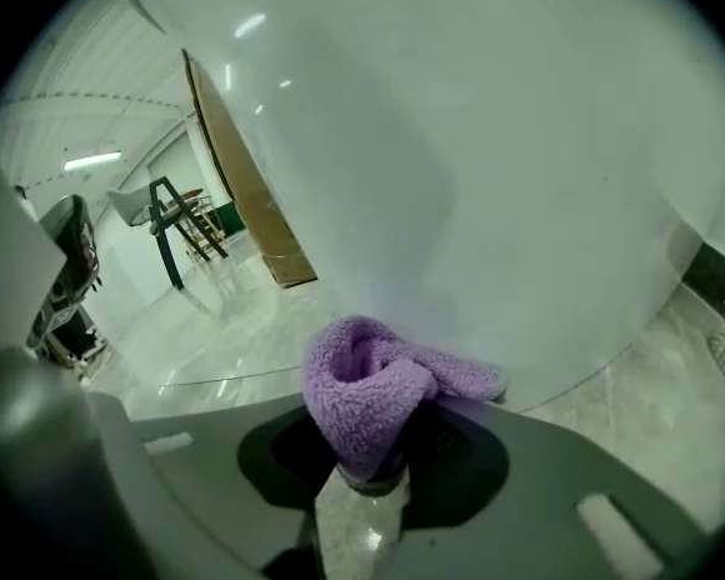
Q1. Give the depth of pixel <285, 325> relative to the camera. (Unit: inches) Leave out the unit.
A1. 12.2

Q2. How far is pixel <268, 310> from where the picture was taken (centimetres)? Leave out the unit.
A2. 37.0

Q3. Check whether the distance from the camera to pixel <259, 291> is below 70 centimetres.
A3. Yes

